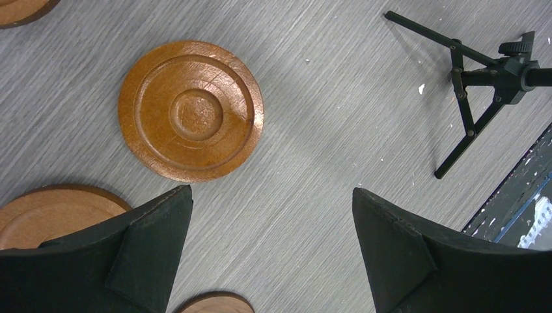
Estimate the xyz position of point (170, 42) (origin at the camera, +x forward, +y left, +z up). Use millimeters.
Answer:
(200, 75, 83)

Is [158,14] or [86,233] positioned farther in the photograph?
[158,14]

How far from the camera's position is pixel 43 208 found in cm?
20.2

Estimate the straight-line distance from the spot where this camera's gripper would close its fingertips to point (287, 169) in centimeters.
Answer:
11.7

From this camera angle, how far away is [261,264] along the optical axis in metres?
0.28

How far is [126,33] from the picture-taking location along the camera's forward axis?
0.20 metres

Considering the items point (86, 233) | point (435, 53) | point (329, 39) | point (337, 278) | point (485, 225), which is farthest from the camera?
point (485, 225)

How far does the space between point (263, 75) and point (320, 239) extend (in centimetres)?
17.6

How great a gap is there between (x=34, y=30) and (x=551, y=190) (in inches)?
23.69

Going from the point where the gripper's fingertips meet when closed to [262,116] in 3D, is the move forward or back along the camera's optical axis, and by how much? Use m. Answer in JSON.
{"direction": "forward", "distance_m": 0.084}

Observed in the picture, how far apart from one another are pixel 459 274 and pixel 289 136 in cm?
20.3

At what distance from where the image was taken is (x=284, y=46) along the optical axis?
236mm

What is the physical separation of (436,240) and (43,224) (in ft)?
0.83

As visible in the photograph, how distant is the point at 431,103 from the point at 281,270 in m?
0.24

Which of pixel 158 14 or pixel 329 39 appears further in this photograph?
pixel 329 39

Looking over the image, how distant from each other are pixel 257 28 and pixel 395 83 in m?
0.15

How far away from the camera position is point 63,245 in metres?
0.07

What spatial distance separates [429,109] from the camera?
11.76 inches

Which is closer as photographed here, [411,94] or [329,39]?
[329,39]

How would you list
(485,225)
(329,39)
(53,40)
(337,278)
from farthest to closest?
1. (485,225)
2. (337,278)
3. (329,39)
4. (53,40)

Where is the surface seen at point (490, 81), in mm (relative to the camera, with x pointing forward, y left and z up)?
(253, -195, 70)

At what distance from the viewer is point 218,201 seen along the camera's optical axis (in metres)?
0.25

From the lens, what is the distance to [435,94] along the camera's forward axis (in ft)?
0.97

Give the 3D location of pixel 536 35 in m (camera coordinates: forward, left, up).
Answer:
(0.318, -0.297, 0.140)

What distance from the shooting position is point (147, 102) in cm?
20.7

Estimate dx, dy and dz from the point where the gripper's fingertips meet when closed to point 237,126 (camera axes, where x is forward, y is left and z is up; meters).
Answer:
(0.082, 0.029, 0.044)

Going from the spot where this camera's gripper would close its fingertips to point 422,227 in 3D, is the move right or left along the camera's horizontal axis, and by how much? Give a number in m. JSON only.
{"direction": "right", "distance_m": 0.048}
